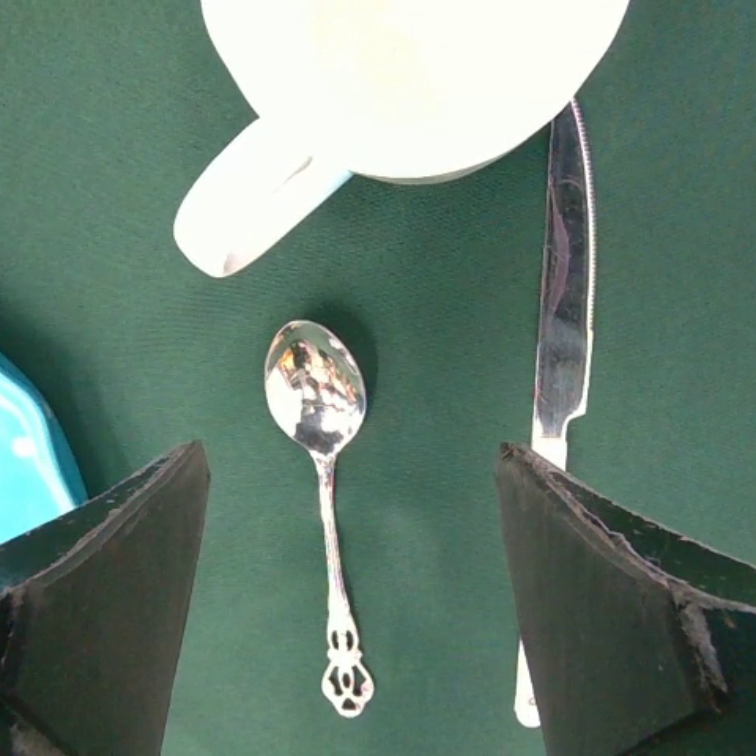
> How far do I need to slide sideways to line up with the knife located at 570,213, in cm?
Probably 7.1 centimetres right.
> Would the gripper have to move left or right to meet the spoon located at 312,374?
Left, no doubt.
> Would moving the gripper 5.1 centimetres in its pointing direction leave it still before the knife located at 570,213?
yes
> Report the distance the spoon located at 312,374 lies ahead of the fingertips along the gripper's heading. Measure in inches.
2.4 inches along the approach axis.
